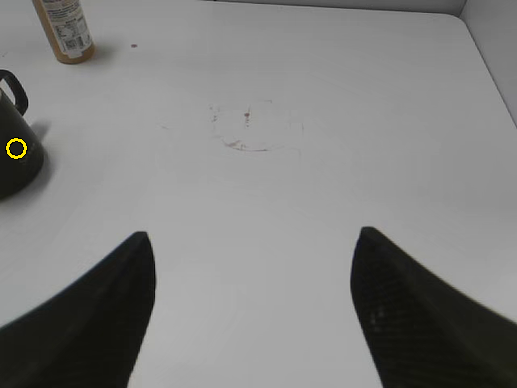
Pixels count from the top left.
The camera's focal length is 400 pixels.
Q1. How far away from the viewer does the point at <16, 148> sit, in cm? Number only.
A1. 36.4

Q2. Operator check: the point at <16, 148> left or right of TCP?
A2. left

